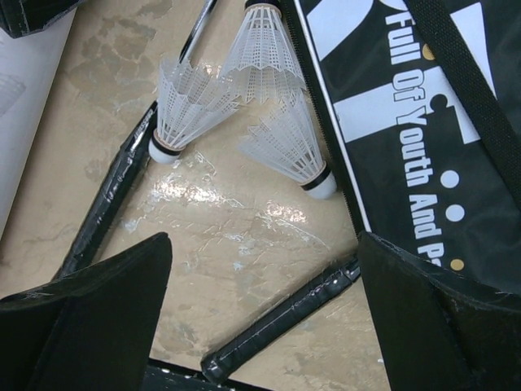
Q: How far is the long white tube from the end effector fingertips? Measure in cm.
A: ~23.1 centimeters
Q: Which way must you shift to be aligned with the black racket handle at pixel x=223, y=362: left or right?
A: left
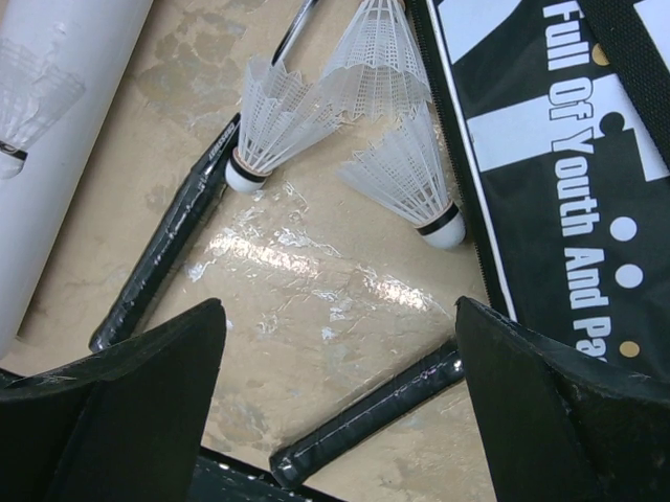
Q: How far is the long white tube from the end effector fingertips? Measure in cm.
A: ~23.2 centimeters
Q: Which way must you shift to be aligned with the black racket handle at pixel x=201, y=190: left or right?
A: left
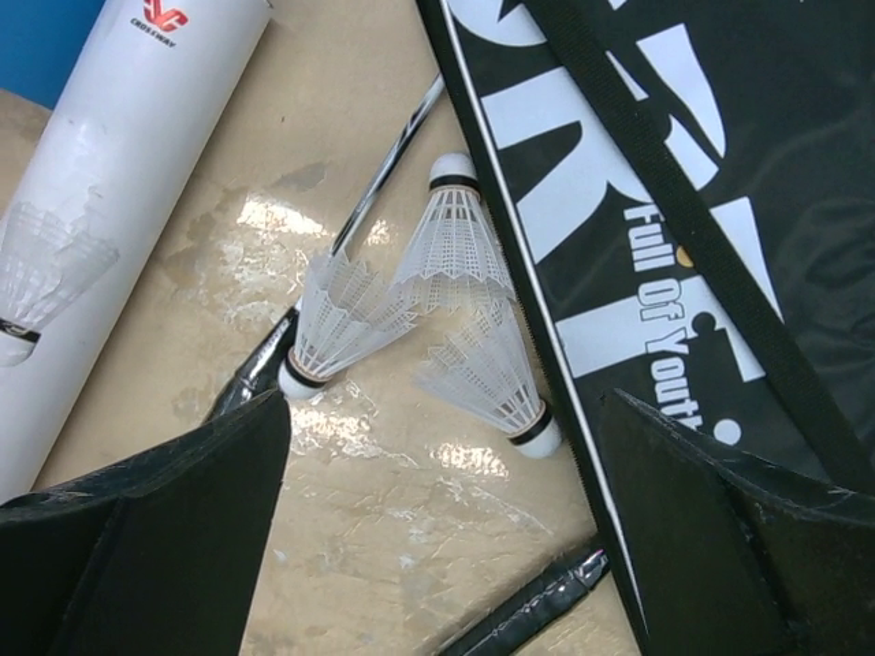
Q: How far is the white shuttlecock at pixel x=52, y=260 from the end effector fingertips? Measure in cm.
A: ~23.2 centimeters
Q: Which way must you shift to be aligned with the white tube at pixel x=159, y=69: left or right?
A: left
